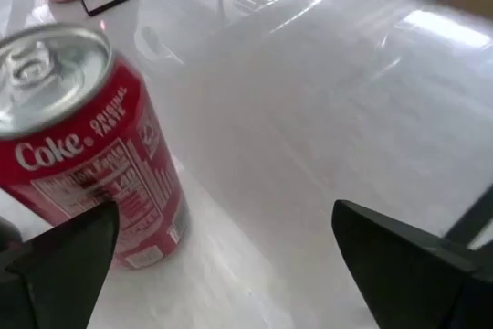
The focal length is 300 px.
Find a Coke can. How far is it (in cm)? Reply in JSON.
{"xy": [66, 146], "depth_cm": 8.9}
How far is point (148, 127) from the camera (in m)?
0.110
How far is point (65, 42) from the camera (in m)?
0.102
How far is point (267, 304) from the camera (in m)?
0.156
